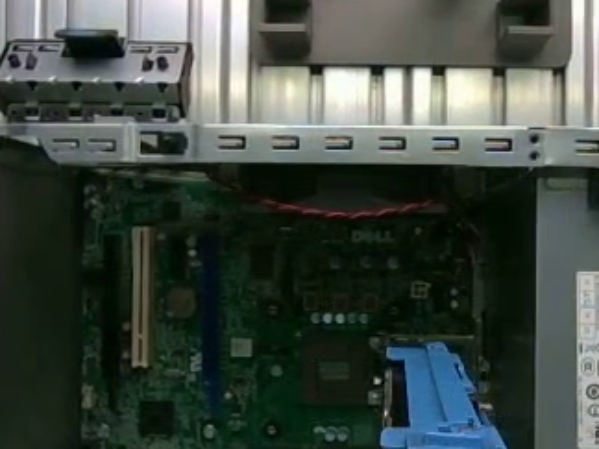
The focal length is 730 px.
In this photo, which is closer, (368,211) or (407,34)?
(368,211)

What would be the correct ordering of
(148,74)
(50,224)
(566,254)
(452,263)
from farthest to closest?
(452,263)
(50,224)
(148,74)
(566,254)

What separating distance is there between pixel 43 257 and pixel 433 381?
10.64 inches

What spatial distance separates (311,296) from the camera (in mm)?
454

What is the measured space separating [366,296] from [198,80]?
17.8cm

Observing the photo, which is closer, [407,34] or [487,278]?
[487,278]

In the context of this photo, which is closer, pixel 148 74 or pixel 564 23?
pixel 148 74

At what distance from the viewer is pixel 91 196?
47.2cm

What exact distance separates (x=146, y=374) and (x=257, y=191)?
191mm

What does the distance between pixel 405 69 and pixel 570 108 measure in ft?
0.362

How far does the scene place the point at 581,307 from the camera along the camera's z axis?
0.305 m

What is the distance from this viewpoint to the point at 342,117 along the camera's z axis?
0.474 m

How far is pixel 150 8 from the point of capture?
490 millimetres

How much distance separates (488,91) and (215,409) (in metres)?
0.266

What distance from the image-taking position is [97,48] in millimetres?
355

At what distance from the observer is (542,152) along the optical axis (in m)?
0.294

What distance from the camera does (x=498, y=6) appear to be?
1.477 feet

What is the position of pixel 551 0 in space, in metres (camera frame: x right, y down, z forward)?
(0.150, -0.133, 0.420)

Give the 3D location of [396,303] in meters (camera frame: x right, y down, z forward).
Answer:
(0.061, 0.049, 0.452)

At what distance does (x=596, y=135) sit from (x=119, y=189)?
294 mm

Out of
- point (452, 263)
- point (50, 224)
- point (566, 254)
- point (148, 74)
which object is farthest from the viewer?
point (452, 263)

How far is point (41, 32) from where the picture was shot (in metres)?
0.496

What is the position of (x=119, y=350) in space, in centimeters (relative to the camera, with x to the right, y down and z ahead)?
(-11.0, 7.8, 46.7)
